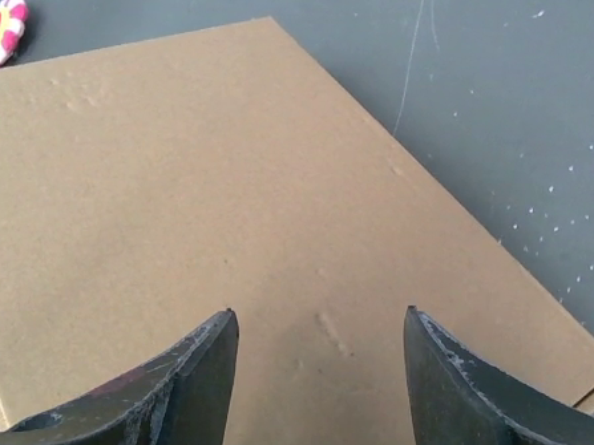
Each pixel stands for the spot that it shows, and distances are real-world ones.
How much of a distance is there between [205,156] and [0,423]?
12.2cm

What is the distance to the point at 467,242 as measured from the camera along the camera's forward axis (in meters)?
0.207

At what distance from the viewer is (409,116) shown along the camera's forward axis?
31.5cm

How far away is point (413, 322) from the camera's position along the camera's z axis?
0.135 metres

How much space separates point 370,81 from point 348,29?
0.046 m

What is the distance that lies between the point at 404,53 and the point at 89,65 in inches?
7.29

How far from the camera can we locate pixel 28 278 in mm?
178

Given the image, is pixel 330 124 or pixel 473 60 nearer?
pixel 330 124

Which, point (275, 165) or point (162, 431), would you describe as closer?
point (162, 431)

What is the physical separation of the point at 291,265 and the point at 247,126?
77mm

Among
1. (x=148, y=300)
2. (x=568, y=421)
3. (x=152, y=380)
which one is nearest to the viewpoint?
(x=568, y=421)

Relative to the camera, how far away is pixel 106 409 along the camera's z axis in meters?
0.081

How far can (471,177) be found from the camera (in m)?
0.286

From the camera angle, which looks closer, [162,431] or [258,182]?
[162,431]

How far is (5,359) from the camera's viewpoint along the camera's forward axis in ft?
0.525

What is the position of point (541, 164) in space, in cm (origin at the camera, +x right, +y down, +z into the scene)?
(13.1, -3.1, 27.2)

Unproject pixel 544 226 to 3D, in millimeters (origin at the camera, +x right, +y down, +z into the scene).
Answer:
(128, 2, 261)

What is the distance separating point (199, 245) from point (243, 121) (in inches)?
2.81

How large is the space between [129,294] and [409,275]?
0.330 ft

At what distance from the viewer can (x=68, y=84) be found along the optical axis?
0.797 feet

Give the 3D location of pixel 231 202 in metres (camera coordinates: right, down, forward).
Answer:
(-0.025, -0.008, 0.209)

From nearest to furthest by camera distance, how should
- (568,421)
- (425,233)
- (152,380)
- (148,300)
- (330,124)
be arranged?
(568,421)
(152,380)
(148,300)
(425,233)
(330,124)

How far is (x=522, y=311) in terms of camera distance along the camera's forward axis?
0.188 metres
